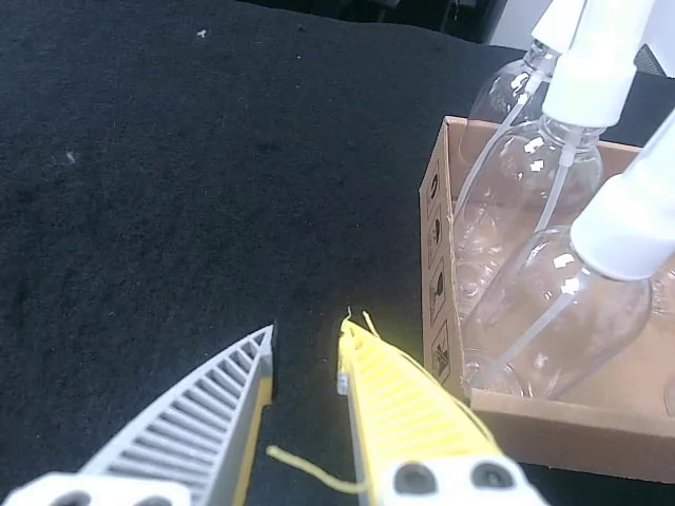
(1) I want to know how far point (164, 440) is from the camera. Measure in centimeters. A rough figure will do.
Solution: 8 centimeters from the camera.
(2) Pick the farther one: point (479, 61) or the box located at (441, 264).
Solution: The farther one is point (479, 61).
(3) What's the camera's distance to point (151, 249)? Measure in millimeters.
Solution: Point (151, 249) sits about 245 millimeters away.
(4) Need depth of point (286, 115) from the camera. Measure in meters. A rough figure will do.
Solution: 0.32 meters or so.
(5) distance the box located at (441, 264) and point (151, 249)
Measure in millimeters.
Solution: Just about 144 millimeters.
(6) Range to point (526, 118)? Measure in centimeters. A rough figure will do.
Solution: Its depth is about 20 centimeters.
